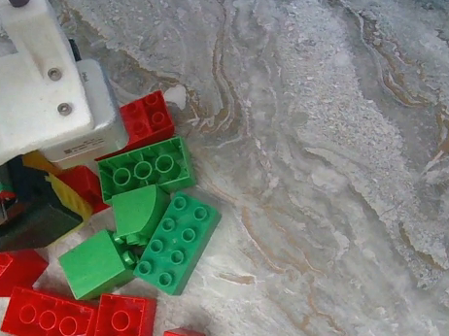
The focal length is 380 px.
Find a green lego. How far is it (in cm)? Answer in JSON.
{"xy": [189, 223], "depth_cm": 25.3}
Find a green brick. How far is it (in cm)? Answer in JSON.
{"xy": [162, 163], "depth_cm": 26.7}
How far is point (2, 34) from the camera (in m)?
0.339
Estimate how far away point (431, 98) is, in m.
0.261
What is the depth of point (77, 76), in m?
0.170
